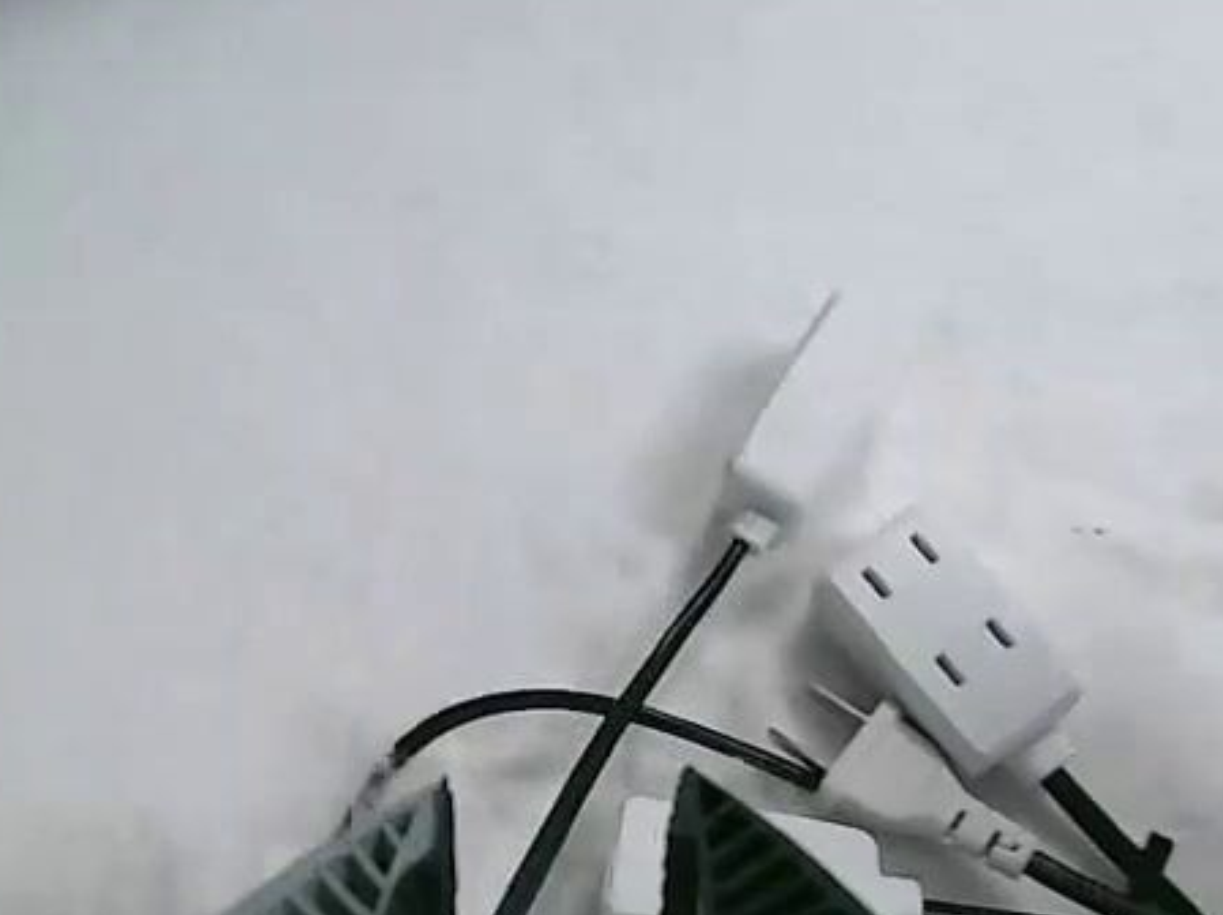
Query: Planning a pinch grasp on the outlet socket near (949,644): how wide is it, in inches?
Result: 1.0 in
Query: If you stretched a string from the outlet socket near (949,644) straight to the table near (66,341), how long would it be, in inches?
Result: 7.5 in
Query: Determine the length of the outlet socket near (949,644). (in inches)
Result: 1.7 in
